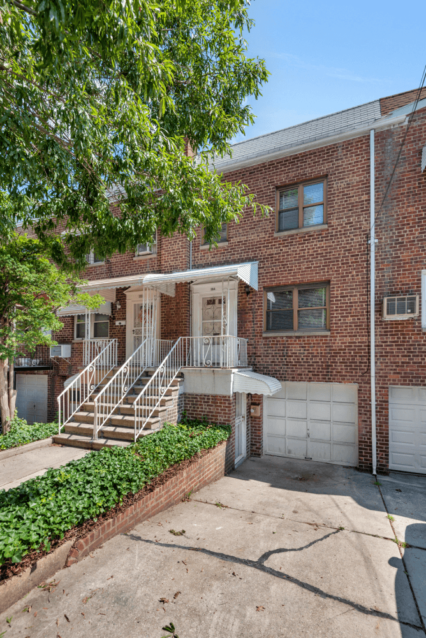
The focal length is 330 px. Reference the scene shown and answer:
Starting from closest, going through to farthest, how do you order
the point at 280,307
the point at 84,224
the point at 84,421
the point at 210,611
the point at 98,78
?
1. the point at 210,611
2. the point at 98,78
3. the point at 84,224
4. the point at 84,421
5. the point at 280,307

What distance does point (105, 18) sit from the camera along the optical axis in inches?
128

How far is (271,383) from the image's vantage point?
8.09 m

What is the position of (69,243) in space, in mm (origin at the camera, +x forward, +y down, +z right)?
(7234, -1652, -3144)

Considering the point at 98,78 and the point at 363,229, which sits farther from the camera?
the point at 363,229

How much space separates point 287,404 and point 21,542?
284 inches

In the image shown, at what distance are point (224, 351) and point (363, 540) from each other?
17.7 feet

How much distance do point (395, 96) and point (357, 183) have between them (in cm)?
280

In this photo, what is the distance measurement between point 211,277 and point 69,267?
347cm

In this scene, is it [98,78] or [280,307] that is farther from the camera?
[280,307]

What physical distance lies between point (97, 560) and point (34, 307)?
6.77 m

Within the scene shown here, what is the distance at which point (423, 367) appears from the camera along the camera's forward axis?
7797 millimetres

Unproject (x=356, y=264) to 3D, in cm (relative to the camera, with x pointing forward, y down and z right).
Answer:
(858, -141, 373)

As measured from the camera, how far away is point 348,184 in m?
8.78

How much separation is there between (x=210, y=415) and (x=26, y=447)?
412cm

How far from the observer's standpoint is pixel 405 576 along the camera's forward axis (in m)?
4.19

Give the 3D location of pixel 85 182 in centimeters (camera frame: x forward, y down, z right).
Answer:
(567, -233, -218)

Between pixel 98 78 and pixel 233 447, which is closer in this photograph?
pixel 98 78

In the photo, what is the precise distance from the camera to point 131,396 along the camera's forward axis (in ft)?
26.8

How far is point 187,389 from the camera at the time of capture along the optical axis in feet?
27.4

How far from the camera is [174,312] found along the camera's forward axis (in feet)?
34.9

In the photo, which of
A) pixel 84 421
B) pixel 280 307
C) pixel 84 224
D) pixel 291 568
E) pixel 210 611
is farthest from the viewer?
pixel 280 307

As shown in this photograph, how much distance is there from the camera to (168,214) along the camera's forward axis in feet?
19.3
